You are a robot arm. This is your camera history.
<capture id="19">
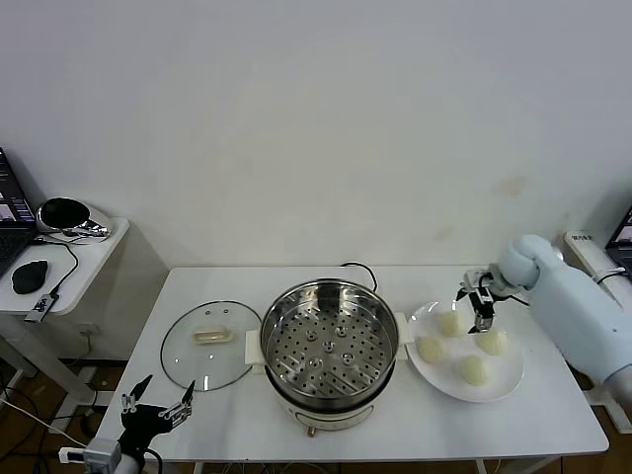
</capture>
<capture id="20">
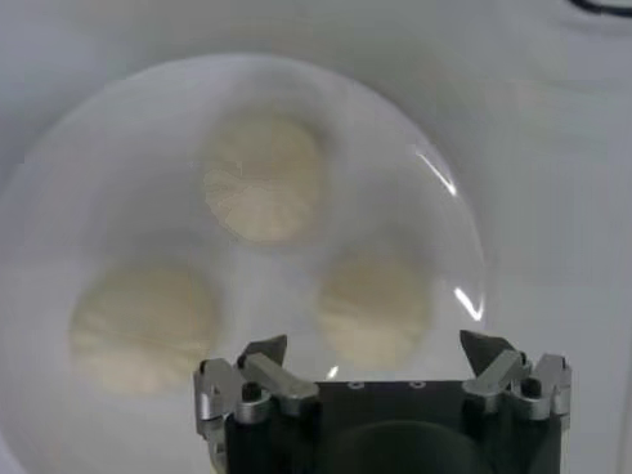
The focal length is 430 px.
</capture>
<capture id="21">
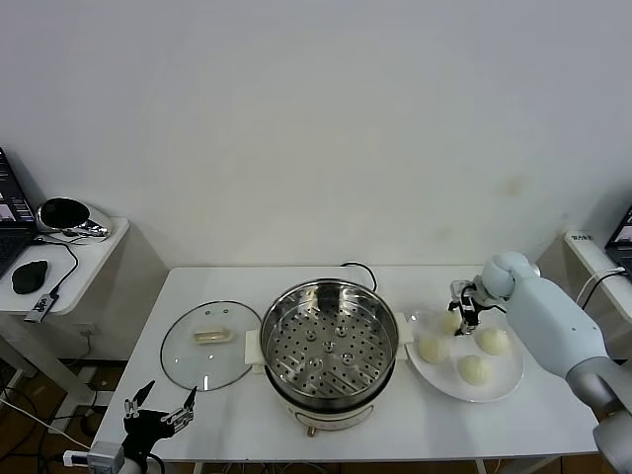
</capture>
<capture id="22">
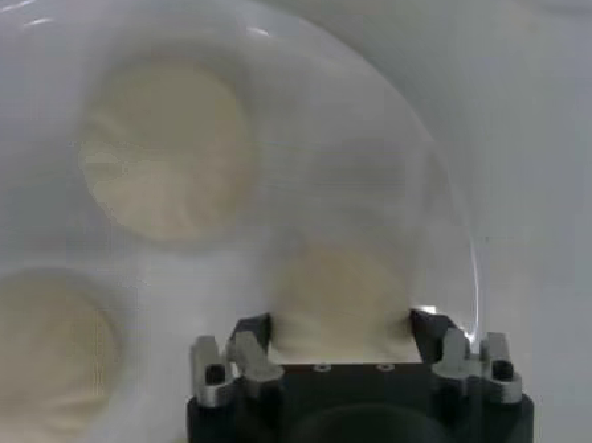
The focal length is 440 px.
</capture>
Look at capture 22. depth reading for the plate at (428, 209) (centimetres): 24
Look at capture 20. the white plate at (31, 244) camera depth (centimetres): 26
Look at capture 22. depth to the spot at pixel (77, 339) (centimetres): 21
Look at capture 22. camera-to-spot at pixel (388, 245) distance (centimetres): 24
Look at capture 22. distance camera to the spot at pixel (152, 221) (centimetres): 22
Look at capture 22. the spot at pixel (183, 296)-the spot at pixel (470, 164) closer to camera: spot at pixel (183, 296)
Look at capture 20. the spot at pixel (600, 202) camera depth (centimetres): 34
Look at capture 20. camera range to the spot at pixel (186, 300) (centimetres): 28
